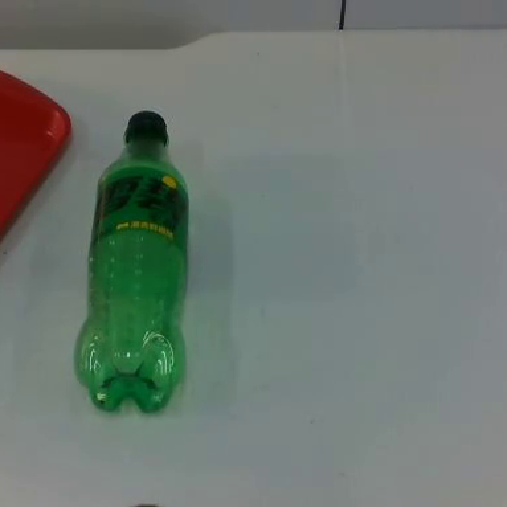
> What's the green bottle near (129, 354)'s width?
about 5.9 centimetres
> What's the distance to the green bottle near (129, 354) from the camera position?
about 43.9 centimetres
